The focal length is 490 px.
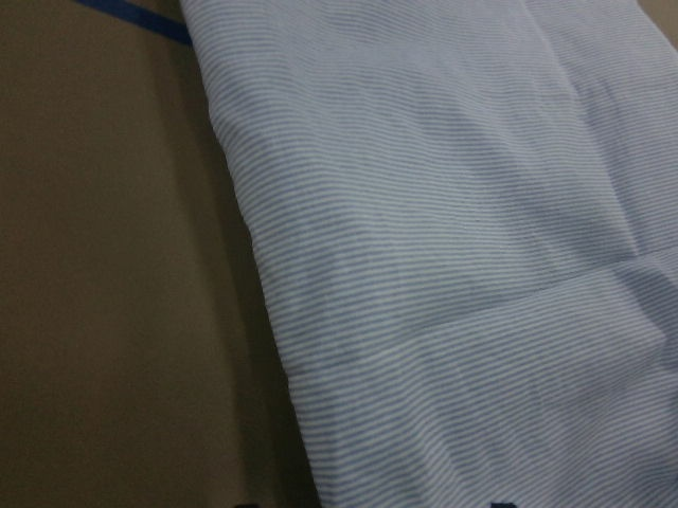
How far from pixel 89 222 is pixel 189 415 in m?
0.073

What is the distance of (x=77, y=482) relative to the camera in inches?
5.69

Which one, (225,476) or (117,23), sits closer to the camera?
(225,476)

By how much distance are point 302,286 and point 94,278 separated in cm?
6.9

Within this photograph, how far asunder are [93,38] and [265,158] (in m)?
0.082

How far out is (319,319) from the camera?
167 millimetres

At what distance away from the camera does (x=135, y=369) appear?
16.0 centimetres

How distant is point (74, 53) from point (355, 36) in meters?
0.119

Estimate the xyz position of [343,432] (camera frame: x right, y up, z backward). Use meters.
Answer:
(0.001, -0.057, -0.160)

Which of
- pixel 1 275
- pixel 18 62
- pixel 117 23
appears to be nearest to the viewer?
pixel 1 275

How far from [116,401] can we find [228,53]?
0.440 ft

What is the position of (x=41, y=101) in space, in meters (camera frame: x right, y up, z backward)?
(-0.105, 0.055, -0.172)

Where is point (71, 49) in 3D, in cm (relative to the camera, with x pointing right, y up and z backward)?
(-10.0, 7.8, -18.3)

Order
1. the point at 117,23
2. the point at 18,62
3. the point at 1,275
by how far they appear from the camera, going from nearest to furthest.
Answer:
the point at 1,275 → the point at 18,62 → the point at 117,23

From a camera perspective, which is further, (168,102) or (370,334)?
(168,102)

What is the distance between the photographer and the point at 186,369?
0.549 ft

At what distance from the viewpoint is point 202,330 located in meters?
0.174

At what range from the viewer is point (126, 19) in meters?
0.196

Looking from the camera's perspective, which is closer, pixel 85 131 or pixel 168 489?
pixel 168 489

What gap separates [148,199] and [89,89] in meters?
0.047

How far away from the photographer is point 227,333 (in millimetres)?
177

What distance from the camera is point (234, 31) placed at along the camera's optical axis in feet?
0.647

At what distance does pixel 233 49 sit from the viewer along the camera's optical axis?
19.4 centimetres
